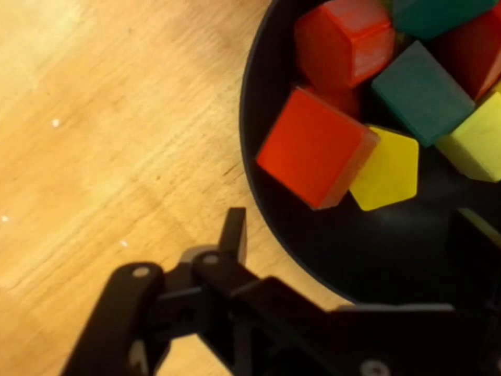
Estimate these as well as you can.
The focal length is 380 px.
Pushing the yellow cube seen at (490, 144) from its right side in the image, would it travel toward the middle or the edge of the photo?
[A] the middle
[B] the edge
A

If objects are stored in an array ordered by image column, with index 0 at the left, which gets index 0: the green block seen at (428, 101) or the red block seen at (319, 145)?
[A] the red block
[B] the green block
A

If the red block seen at (319, 145) were spun around to face directly toward the yellow cube seen at (490, 144), which side of the picture would it be facing, left or right?
[A] right
[B] left
A

